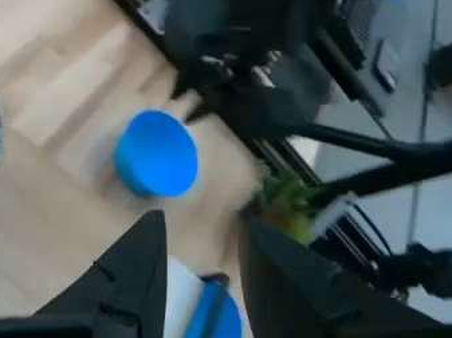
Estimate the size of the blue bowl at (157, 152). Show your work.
Actual size ≈ 12.1 cm
Edges: (156, 110), (156, 196)
Size in the image = 196 - 110 = 86 px
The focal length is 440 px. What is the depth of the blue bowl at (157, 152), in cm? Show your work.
Distance from the camera = focal length * actual size / size in the image = 440 * 12.1 / 86 = 61.9 cm
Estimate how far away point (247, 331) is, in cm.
63.2
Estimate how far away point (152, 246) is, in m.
0.084
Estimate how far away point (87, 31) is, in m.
0.627
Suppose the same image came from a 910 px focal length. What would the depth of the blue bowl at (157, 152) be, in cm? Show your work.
Distance from the camera = focal length * actual size / size in the image = 910 * 12.1 / 86 = 128.0 cm
